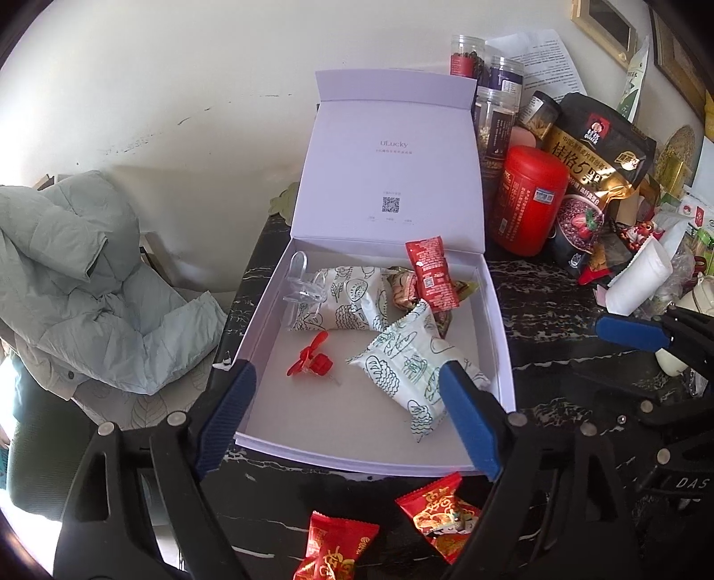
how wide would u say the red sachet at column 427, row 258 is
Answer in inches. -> 1.2
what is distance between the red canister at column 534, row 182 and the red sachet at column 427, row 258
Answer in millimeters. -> 199
